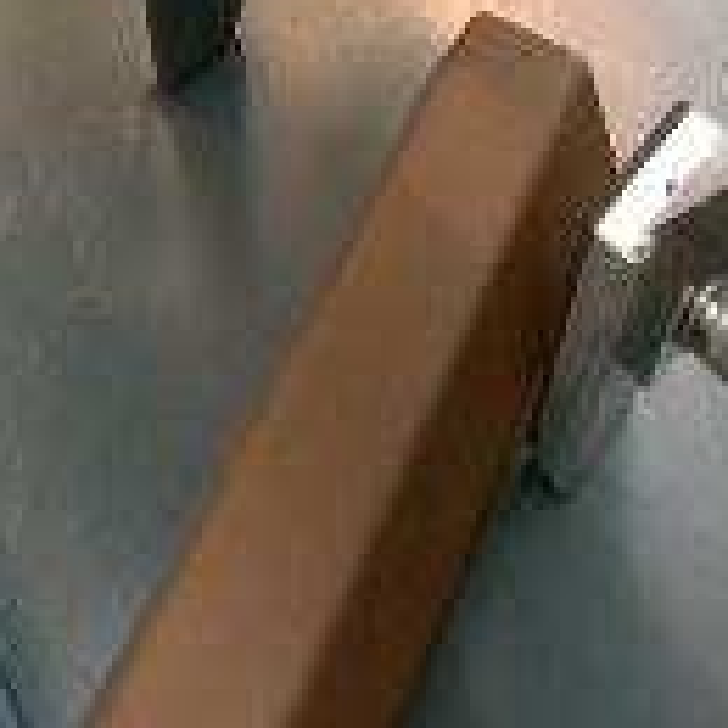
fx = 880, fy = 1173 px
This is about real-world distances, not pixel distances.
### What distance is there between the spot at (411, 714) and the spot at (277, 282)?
5.9 cm

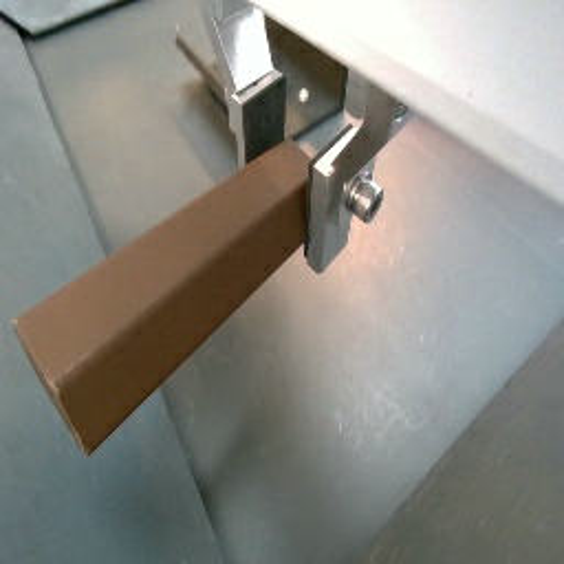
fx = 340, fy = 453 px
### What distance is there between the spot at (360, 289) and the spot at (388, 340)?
3.2 cm

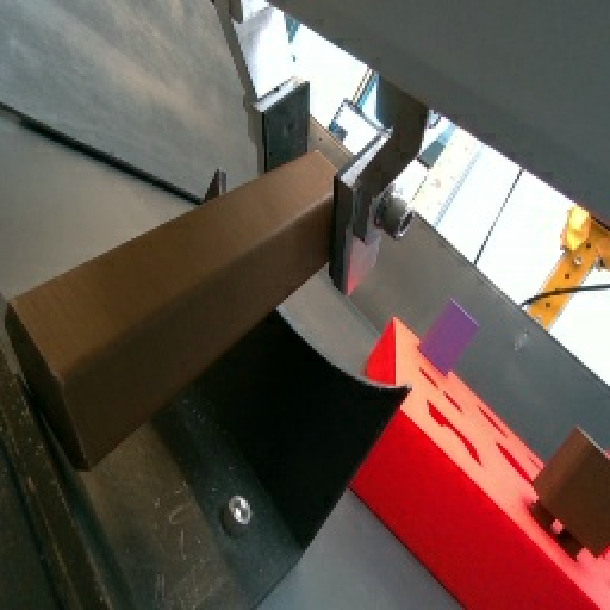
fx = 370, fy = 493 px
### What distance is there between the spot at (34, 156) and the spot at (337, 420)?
24.2 cm

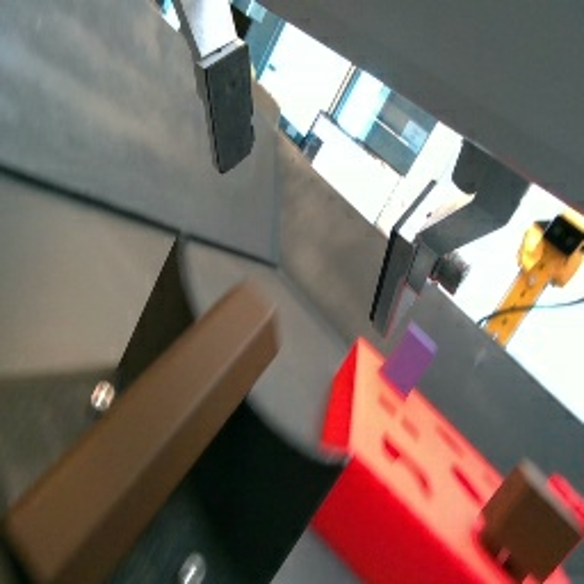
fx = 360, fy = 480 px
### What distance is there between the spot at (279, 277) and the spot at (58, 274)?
39.7 cm

